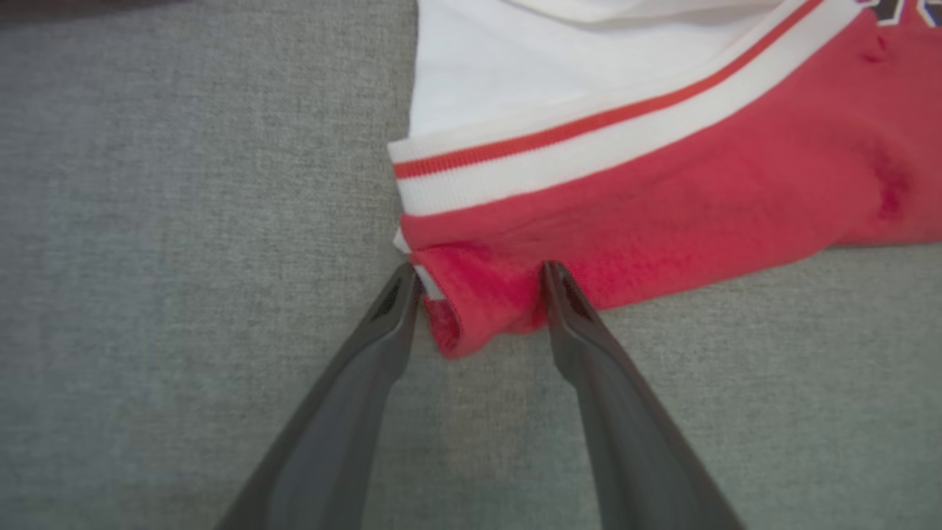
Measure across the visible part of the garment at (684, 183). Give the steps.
True size ≈ 6.4 cm
Edges: (658, 73), (709, 283)
Size in pixels = √((709 - 658)² + (283 - 73)²) = 216 px
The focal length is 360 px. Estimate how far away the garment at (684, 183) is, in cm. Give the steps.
Depth = focal length × true size / size in pixels = 360 × 6.4 / 216 = 10.7 cm
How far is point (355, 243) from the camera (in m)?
0.094
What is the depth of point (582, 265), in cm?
10.0
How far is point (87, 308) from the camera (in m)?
0.084
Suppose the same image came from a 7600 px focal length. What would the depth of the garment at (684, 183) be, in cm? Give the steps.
Depth = focal length × true size / size in pixels = 7600 × 6.4 / 216 = 225.2 cm
